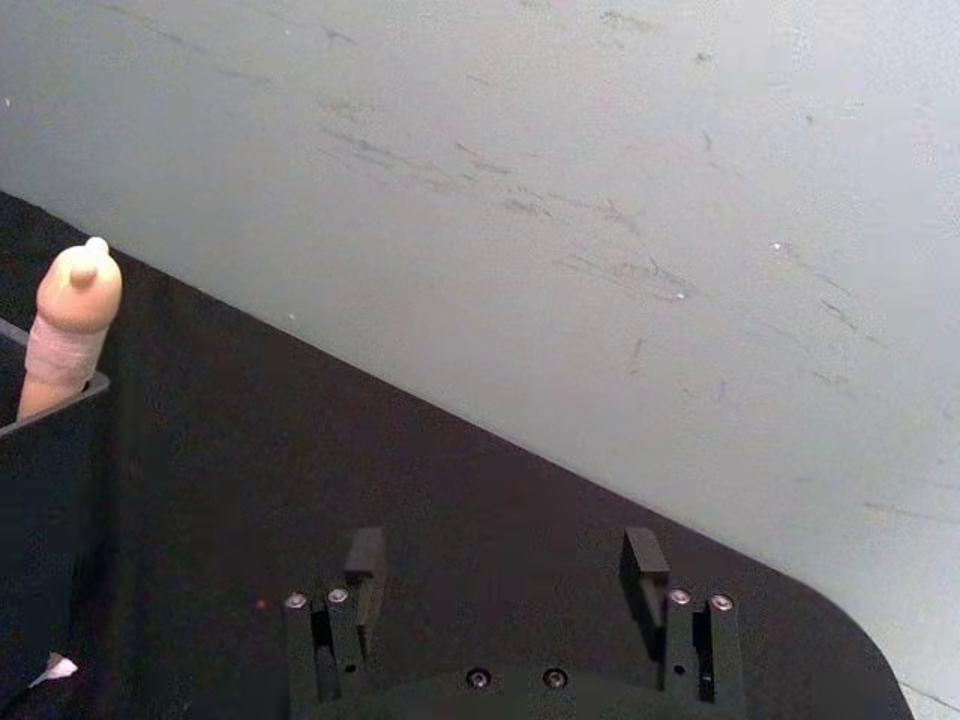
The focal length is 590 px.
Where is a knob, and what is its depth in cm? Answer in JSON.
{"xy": [72, 324], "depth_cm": 14.3}
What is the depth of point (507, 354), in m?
0.432
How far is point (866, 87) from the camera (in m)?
0.320
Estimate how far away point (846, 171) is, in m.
0.336
